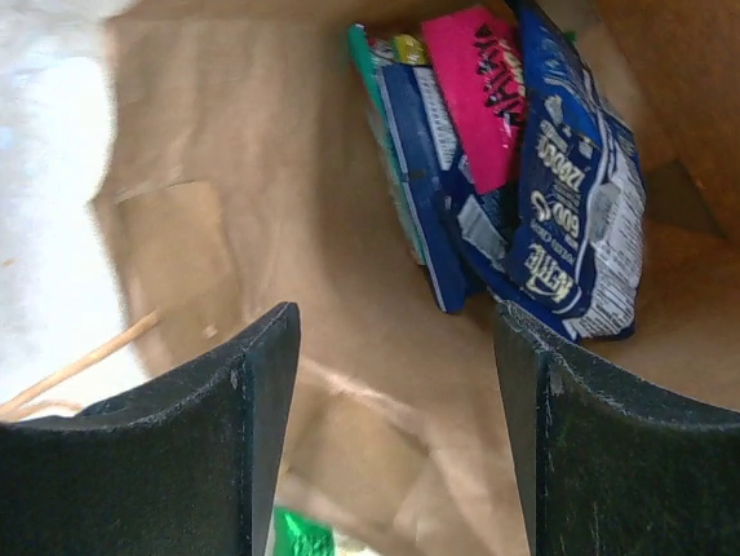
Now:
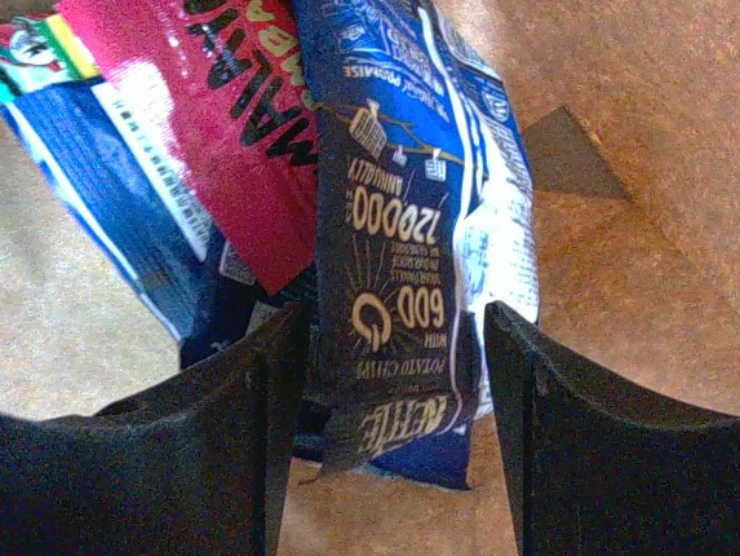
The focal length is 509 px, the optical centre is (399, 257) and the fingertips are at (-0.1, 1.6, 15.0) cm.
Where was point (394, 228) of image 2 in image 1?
[557, 170]
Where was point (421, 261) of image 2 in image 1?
[569, 196]
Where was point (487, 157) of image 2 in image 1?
[617, 159]
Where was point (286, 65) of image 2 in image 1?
[514, 71]
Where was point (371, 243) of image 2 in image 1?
[545, 170]
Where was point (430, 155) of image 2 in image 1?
[583, 140]
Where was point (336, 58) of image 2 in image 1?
[541, 73]
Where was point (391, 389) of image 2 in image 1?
[545, 246]
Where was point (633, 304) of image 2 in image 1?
[713, 289]
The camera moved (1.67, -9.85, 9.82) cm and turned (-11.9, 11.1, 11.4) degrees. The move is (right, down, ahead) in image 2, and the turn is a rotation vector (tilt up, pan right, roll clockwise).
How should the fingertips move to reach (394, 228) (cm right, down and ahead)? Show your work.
Same point in image 1: (557, 170)
Lens distortion: small
Corrected for the turn = (557, 170) rotated by (11.9, -11.1, -11.4) degrees = (429, 40)
Shift in y = 40 - 228 = -188 px
Pixels from centre = 40 - 257 = -217 px
Depth = (focal length · move down - pixels from centre · move ahead) / shift = (509 · (-9.85) - (-217) · 9.82) / (-188) = (-5013.65 - (-2130.94)) / (-188) = -2882.71 / (-188) = 15.3 cm
Right of the camera = (x - centre x) · depth / focal length = (394 - 399) · 15.3 / 509 = -0.2 cm
Down from the camera = (y - centre y) · depth / focal length = (228 - 257) · 15.3 / 509 = -0.9 cm
From the fingertips = (right, down, depth) - fingertips = (-0.2, -0.9, 15.3) - (-0.1, 1.6, 15.0) = (-0.1, -2.5, 0.3) cm
Is that point where the fingertips would close? no
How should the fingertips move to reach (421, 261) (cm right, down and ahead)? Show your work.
Same point in image 1: (569, 196)
Lens distortion: small
Corrected for the turn = (569, 196) rotated by (11.9, -11.1, -11.4) degrees = (445, 66)
Shift in y = 66 - 261 = -195 px
Pixels from centre = 66 - 257 = -191 px
Depth = (focal length · move down - pixels from centre · move ahead) / shift = (509 · (-9.85) - (-191) · 9.82) / (-195) = (-5013.65 - (-1875.62)) / (-195) = -3138.03 / (-195) = 16.1 cm
Right of the camera = (x - centre x) · depth / focal length = (421 - 399) · 16.1 / 509 = 0.7 cm
Down from the camera = (y - centre y) · depth / focal length = (261 - 257) · 16.1 / 509 = 0.1 cm
From the fingertips = (right, down, depth) - fingertips = (0.7, 0.1, 16.1) - (-0.1, 1.6, 15.0) = (0.8, -1.5, 1.1) cm
Is that point where the fingertips would close? no
